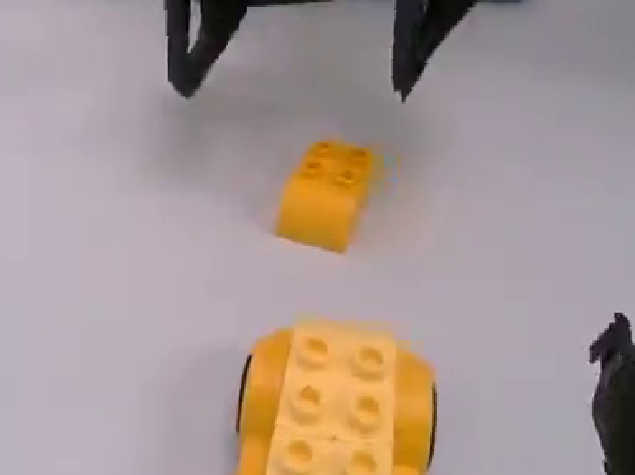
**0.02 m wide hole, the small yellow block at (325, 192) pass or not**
Nope.

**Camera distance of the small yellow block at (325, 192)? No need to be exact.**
0.28 m.

